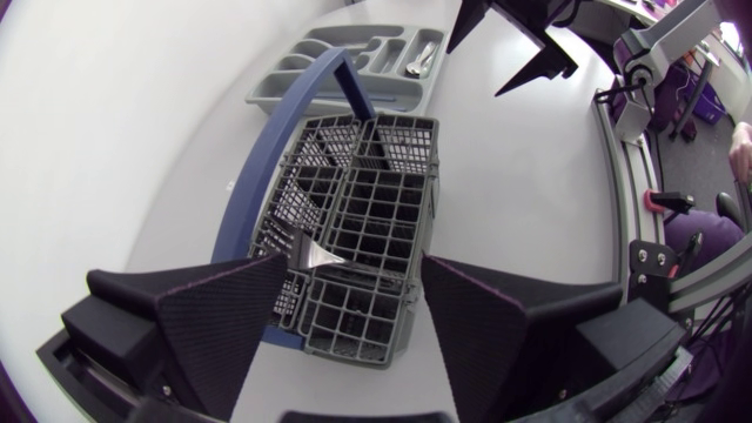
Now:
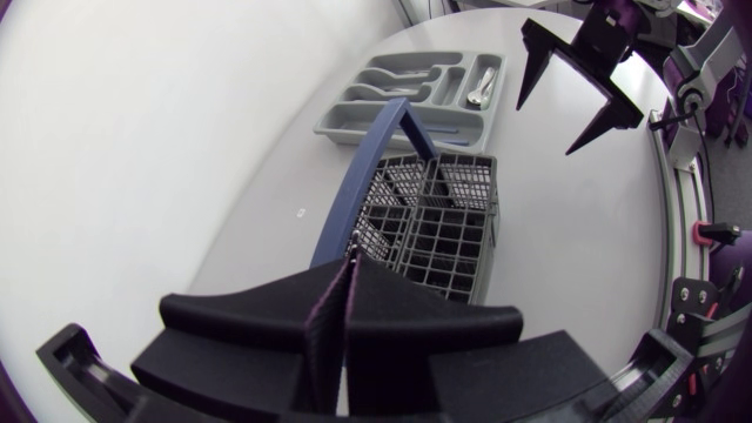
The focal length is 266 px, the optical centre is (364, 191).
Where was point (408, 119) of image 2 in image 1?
[344, 69]
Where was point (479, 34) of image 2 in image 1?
[422, 11]
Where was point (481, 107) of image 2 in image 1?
[420, 77]
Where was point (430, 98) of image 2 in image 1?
[368, 66]
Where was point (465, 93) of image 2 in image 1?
[404, 63]
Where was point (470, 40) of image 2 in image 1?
[412, 16]
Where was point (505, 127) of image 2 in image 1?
[445, 99]
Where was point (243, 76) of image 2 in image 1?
[179, 47]
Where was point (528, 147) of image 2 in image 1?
[468, 116]
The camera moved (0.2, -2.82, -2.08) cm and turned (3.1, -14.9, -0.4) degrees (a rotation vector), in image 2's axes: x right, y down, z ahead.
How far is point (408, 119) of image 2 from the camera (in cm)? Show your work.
In image 1: (344, 69)
Lens distortion: too large to triangulate
Depth by eye ≈ 22.9 cm
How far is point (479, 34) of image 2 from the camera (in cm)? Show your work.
In image 1: (422, 11)
Lens distortion: too large to triangulate
Depth by eye ≈ 59.1 cm
